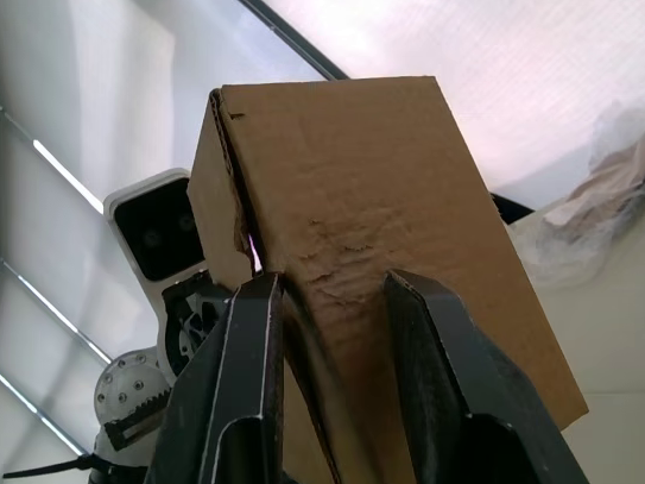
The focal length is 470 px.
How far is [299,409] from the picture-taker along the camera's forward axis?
111mm

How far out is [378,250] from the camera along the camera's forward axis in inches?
4.25

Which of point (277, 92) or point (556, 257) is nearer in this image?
point (277, 92)

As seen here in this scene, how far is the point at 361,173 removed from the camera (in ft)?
0.375

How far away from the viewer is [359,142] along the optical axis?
4.63 inches

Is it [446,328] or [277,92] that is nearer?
[446,328]

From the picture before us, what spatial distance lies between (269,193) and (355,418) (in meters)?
0.051

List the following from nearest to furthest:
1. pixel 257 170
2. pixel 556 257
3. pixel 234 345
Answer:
pixel 234 345, pixel 257 170, pixel 556 257

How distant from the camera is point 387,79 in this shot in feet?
0.424

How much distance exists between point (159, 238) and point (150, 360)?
0.100m

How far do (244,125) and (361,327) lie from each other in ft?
0.175

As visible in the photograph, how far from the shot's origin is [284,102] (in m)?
0.114

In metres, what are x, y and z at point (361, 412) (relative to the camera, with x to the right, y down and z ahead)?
(0.008, 0.034, 0.092)

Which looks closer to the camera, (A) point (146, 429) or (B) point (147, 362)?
(A) point (146, 429)

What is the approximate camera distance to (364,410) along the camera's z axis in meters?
0.093

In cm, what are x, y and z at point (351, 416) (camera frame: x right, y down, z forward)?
(0.6, 3.5, 9.1)

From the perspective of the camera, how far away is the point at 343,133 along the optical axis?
0.117m

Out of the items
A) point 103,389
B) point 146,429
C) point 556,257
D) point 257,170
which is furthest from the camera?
point 556,257

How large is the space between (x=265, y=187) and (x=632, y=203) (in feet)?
1.748

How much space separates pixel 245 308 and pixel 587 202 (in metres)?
0.574

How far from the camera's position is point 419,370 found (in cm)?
7.3

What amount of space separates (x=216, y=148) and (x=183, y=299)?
4.46 inches

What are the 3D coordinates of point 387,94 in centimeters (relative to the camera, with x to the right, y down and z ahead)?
(1.8, -4.0, 12.7)
